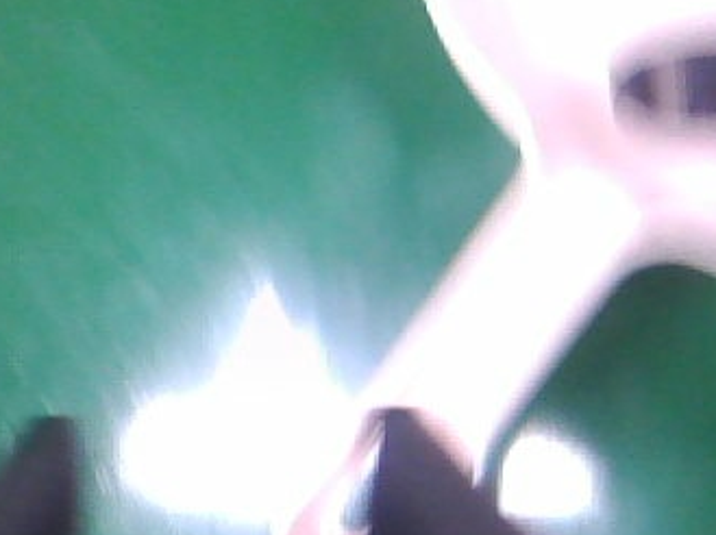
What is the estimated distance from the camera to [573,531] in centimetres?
34.1

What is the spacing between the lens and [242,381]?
1.216 feet

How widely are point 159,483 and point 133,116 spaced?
13.3cm

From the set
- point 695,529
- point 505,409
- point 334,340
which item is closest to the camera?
point 505,409

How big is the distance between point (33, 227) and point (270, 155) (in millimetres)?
100

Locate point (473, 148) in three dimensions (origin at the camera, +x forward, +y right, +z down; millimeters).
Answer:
(355, 37, -39)

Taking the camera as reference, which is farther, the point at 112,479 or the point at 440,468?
the point at 112,479

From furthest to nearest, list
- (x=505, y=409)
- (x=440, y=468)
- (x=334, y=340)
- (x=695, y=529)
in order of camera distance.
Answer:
(x=334, y=340)
(x=695, y=529)
(x=505, y=409)
(x=440, y=468)

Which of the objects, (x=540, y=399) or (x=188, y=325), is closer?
(x=540, y=399)

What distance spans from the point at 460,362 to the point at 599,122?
0.338 feet

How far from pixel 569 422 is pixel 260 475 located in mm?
103

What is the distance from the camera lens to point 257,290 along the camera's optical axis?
0.370 m

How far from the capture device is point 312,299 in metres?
0.365

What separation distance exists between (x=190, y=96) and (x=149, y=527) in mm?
154

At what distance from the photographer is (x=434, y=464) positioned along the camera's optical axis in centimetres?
10.6

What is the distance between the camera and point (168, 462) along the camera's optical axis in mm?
379

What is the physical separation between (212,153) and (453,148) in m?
0.085

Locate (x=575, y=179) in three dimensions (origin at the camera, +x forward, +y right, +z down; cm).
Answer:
(29.4, 5.7, -2.4)

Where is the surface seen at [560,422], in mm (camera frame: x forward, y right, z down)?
(344, 61, 47)

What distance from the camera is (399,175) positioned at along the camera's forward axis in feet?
1.180

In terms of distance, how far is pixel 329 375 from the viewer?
36.2cm

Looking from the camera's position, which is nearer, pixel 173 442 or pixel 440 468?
pixel 440 468

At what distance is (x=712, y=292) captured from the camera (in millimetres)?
334
